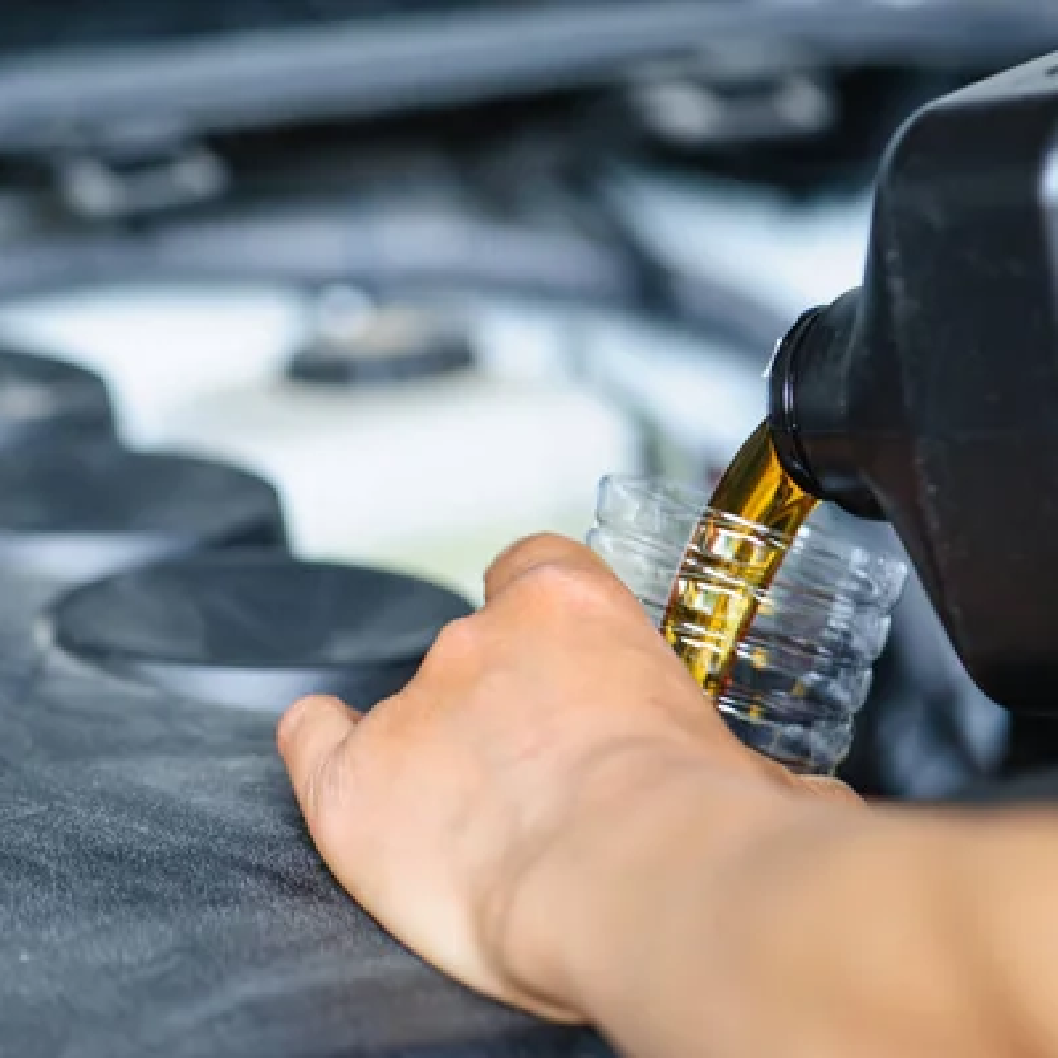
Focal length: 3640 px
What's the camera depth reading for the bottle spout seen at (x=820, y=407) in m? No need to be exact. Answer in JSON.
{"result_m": 0.78}
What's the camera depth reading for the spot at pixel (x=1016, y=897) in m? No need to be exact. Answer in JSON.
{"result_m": 0.64}
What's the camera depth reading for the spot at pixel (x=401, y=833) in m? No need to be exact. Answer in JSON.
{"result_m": 0.77}
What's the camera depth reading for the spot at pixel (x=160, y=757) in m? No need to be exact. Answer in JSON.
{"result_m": 0.89}
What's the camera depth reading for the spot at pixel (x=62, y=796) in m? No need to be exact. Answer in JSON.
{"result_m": 0.85}
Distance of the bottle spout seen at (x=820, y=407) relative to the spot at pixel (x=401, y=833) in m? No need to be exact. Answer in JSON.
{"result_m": 0.13}
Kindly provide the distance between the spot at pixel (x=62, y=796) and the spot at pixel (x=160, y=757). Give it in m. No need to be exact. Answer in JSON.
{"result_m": 0.04}
